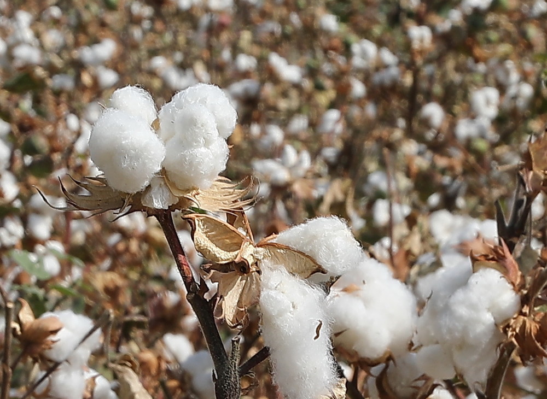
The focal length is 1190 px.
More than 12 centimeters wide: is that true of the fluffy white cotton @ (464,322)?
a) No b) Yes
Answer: a) No
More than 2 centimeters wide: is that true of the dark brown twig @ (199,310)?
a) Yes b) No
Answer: b) No
